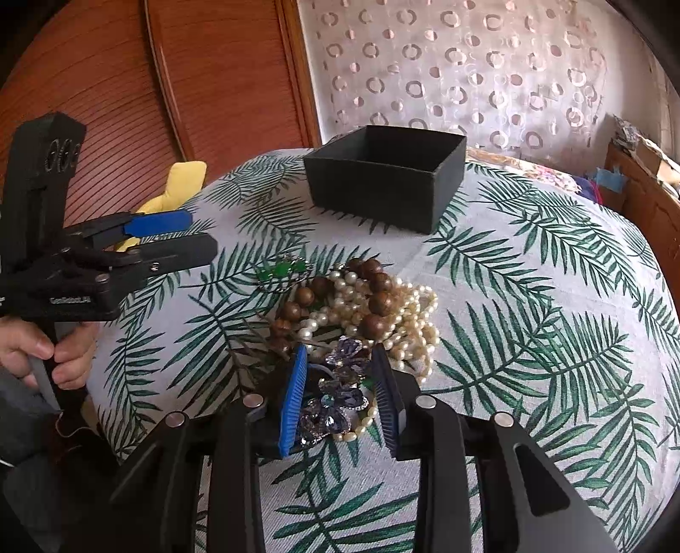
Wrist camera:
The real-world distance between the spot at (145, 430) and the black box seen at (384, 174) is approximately 25.5 cm.
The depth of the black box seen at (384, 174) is 18.9 cm.
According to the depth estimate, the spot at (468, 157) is 103.5 cm from the camera.
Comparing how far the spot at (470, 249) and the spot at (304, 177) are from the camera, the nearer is the spot at (470, 249).
